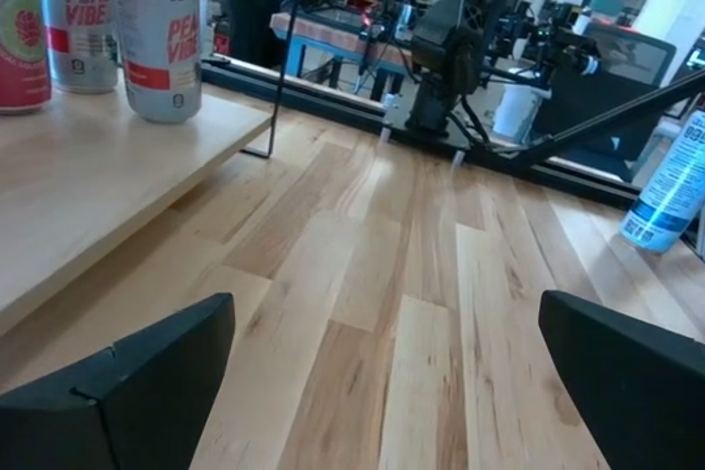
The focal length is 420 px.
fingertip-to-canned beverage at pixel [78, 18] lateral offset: 220 mm to the left
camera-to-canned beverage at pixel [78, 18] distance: 318 mm
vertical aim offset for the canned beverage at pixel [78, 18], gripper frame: 104 mm up
